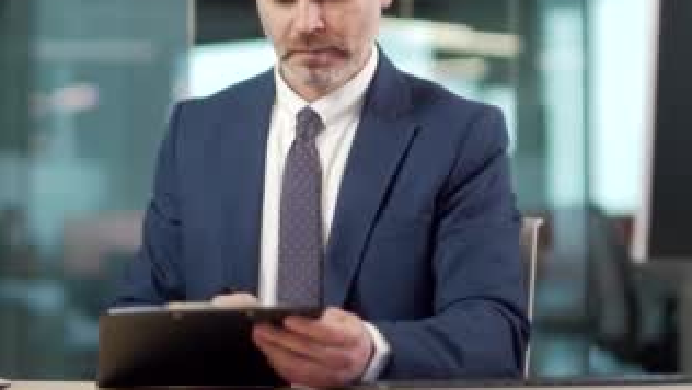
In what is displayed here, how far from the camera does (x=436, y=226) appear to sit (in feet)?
8.24

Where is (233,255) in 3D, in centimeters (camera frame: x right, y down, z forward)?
(-16, 9, 254)

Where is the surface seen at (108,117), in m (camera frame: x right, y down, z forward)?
(-0.75, -0.24, 5.54)

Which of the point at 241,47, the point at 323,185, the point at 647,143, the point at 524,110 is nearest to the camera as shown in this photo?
the point at 647,143

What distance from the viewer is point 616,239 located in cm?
588

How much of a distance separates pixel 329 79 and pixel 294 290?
313mm

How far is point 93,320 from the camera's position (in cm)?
539

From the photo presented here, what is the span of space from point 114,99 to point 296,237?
3.06 metres

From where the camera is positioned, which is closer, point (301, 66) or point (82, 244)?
point (301, 66)

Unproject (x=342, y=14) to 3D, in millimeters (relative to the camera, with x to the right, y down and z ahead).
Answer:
(-5, -258, 2526)

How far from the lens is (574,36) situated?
6.01 m

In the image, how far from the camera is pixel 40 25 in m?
5.40

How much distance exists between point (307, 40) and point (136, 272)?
453mm

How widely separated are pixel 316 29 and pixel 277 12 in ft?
0.22

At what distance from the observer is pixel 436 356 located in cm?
227

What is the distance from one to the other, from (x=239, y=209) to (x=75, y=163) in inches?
119

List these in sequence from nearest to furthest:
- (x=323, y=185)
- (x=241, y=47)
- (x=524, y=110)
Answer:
1. (x=323, y=185)
2. (x=241, y=47)
3. (x=524, y=110)

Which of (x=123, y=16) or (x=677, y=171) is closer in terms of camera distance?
(x=677, y=171)

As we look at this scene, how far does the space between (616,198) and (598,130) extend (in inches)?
11.3

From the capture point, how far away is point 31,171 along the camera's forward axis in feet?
18.1

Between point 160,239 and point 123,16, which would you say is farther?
point 123,16

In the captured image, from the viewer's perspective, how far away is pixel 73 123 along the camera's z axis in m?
5.57

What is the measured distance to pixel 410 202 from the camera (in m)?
2.48
